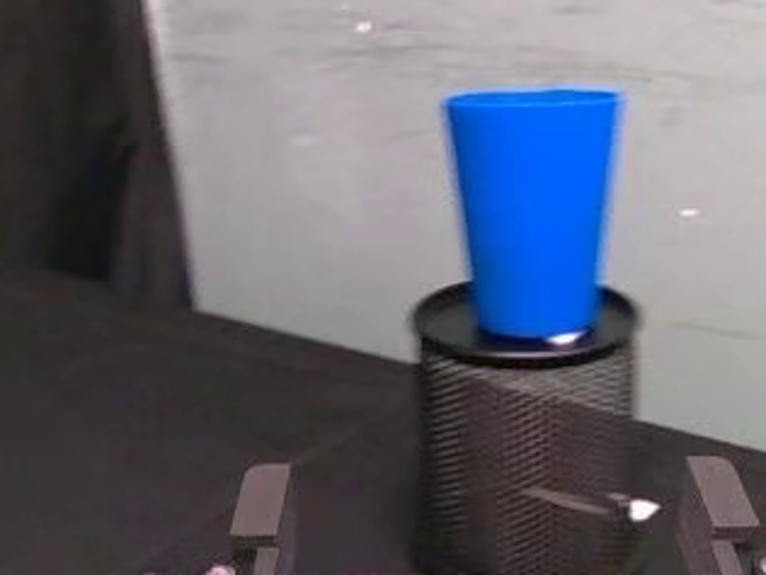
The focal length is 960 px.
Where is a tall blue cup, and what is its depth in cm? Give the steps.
Position in the image: (529, 149)
Endpoints: (464, 214), (604, 214)
Size in pixels = 604 − 464 = 140 px
True size ≈ 4.8 cm
Distance from the camera = focal length × true size / size in pixels = 960 × 4.8 / 140 = 32.9 cm
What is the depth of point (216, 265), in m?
1.100
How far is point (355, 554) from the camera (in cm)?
37.1
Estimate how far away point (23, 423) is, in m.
0.499
